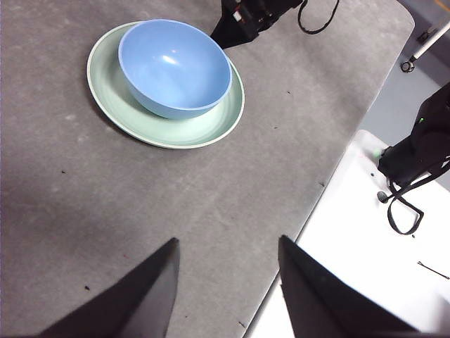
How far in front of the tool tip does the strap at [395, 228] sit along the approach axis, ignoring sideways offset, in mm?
around 300 mm
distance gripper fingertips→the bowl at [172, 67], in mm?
around 369 mm
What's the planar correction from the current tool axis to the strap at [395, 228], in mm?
238 mm to the right and 171 mm down
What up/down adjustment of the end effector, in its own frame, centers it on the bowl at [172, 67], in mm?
49 mm up
